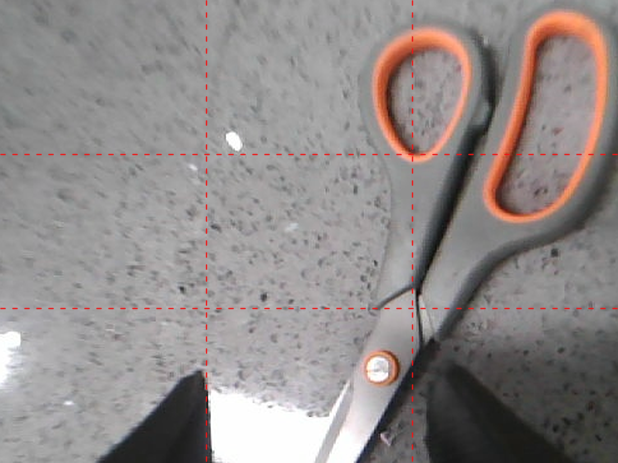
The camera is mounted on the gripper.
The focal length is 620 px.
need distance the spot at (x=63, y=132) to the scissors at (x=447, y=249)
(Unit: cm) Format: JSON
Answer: {"value_cm": 15.9}
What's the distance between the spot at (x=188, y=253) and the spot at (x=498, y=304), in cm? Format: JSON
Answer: {"value_cm": 10.5}
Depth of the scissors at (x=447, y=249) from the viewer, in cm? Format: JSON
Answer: {"value_cm": 17.9}
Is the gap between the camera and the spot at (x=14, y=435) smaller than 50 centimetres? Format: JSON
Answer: {"value": true}
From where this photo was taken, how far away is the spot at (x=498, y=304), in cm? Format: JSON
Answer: {"value_cm": 18.1}
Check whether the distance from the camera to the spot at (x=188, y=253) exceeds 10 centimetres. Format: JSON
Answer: {"value": true}
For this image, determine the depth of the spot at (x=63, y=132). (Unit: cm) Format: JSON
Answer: {"value_cm": 24.9}
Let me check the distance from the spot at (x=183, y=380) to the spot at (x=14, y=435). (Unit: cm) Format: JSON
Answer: {"value_cm": 15.6}
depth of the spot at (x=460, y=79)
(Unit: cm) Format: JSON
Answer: {"value_cm": 19.8}
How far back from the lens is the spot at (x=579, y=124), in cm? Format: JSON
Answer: {"value_cm": 18.3}
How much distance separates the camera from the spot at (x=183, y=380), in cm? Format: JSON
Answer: {"value_cm": 10.6}
